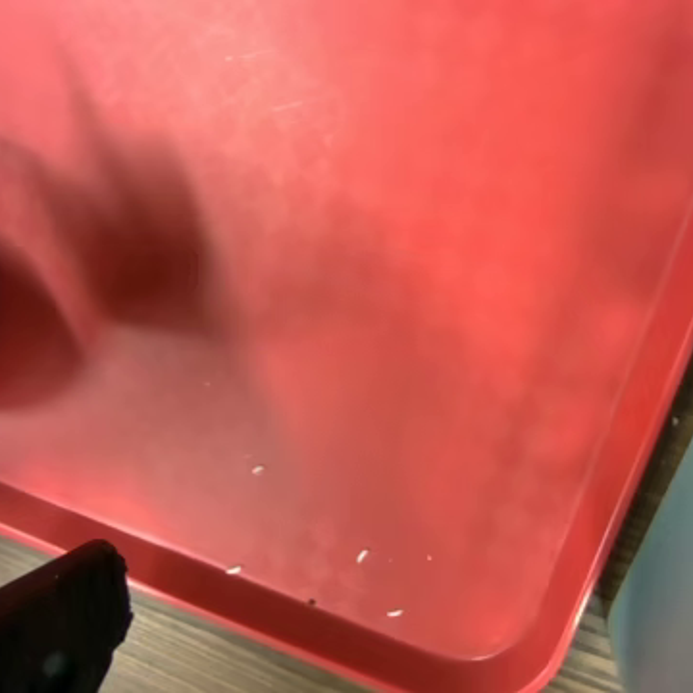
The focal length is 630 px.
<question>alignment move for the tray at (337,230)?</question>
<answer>1.3 inches left; 0.5 inches up</answer>
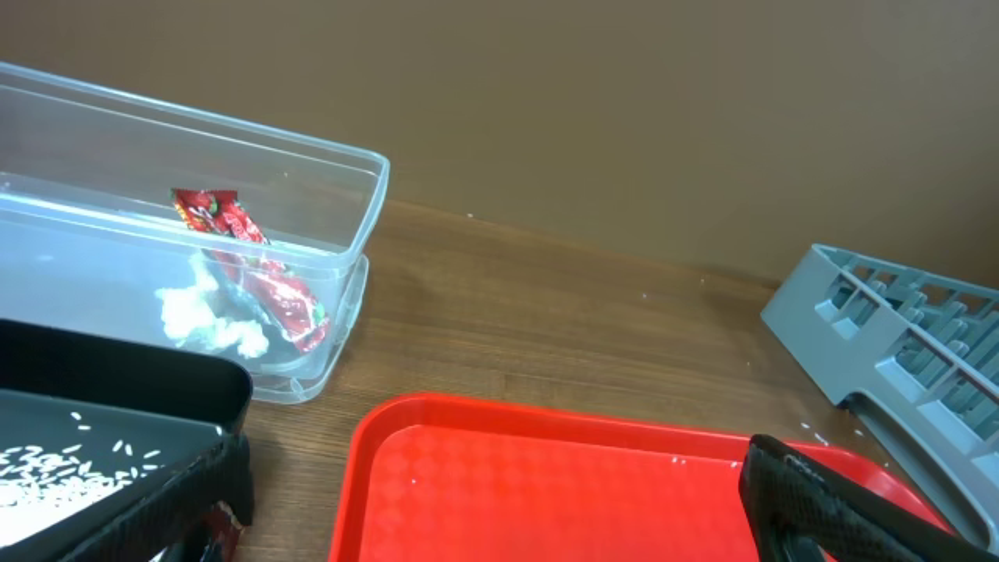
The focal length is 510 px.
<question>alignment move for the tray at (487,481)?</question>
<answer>0.3 inches left; 6.3 inches down</answer>
